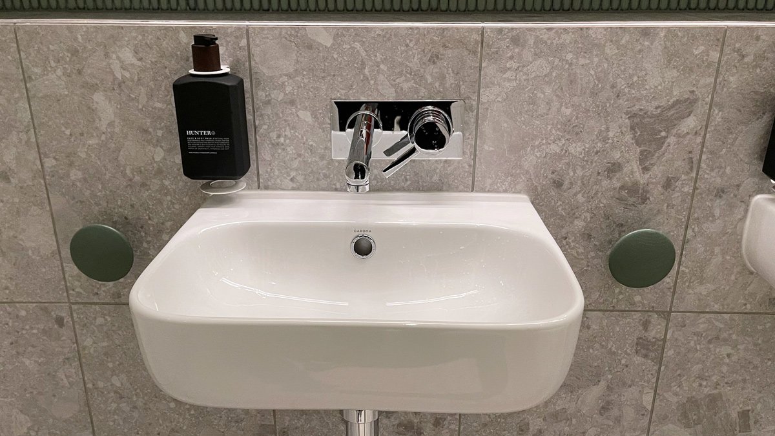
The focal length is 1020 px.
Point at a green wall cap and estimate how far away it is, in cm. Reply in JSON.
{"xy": [642, 258], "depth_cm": 141.1}
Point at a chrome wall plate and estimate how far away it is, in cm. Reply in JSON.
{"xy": [392, 126], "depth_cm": 136.0}
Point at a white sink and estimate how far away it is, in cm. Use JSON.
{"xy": [352, 312], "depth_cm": 131.9}
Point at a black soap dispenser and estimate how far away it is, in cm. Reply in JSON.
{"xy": [210, 116], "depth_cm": 130.7}
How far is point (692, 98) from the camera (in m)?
1.346
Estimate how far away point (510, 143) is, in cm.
137.9
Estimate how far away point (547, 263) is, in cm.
125.0
